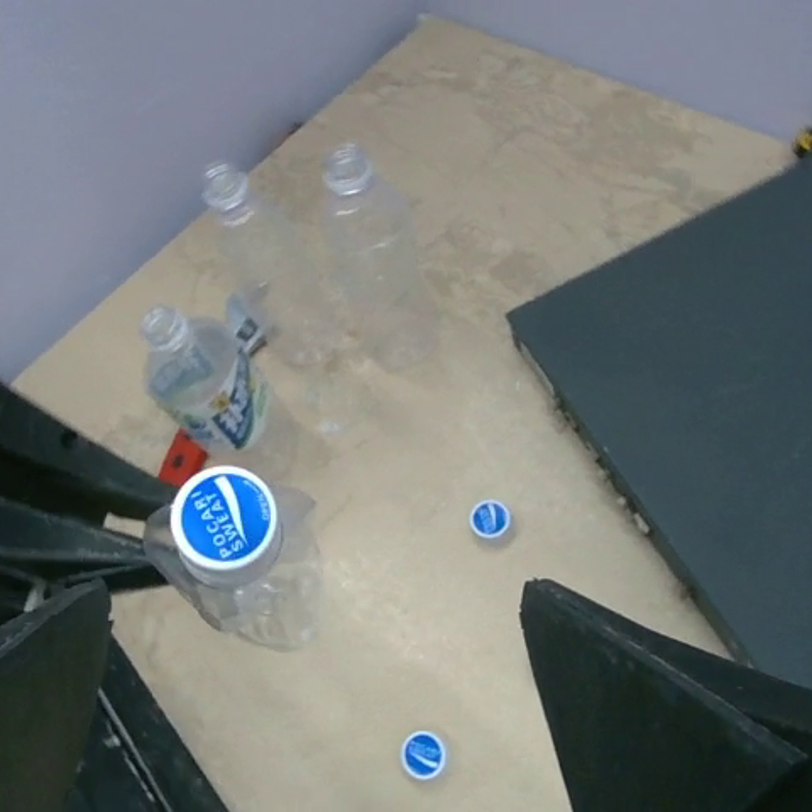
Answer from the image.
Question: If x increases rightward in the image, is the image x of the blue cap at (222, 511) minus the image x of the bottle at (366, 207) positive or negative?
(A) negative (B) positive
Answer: A

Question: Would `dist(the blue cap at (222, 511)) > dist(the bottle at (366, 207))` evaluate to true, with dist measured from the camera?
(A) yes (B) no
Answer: B

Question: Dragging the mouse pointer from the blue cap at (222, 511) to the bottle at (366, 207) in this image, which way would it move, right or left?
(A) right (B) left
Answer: A

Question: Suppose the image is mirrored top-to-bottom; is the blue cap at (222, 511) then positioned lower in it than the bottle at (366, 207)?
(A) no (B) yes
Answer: A

